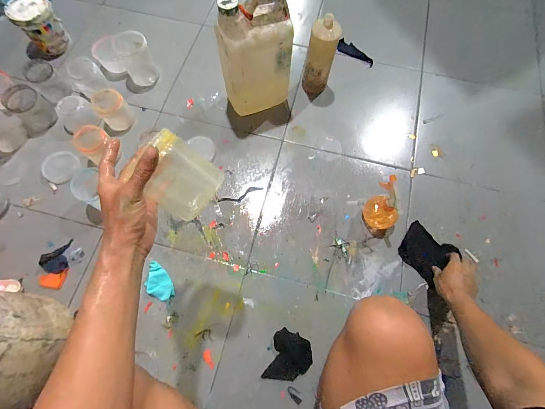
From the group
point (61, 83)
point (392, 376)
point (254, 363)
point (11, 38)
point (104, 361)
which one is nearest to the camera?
point (104, 361)

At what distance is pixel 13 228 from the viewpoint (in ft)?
2.542

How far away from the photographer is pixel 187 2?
116.9 centimetres

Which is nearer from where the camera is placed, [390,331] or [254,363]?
[390,331]

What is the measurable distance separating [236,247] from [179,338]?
0.254 m

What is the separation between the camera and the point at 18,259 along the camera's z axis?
765 millimetres

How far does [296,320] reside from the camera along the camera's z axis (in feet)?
2.277

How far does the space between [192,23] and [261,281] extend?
1150 mm

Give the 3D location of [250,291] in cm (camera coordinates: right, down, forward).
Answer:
(-5.6, 22.4, 71.7)

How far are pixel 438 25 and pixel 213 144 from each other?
3.519 ft

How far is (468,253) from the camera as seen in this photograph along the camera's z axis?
760 millimetres

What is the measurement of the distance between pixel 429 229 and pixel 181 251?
69.5 cm

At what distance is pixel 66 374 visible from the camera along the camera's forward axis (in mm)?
255

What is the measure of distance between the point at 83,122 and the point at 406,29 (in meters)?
1.232

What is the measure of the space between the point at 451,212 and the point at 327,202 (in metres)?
0.357

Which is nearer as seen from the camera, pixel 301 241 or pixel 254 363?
pixel 254 363

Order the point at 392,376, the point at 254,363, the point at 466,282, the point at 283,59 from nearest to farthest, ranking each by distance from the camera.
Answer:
the point at 392,376 < the point at 466,282 < the point at 254,363 < the point at 283,59

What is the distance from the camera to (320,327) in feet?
2.255

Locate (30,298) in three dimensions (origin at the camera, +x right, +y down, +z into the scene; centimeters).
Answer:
(-52.4, 20.4, 60.6)

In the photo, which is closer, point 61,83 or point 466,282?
point 466,282

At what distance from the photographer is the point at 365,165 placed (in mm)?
837

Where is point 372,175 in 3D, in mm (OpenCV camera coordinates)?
(293, -87, 822)

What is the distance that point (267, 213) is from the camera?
0.786 meters
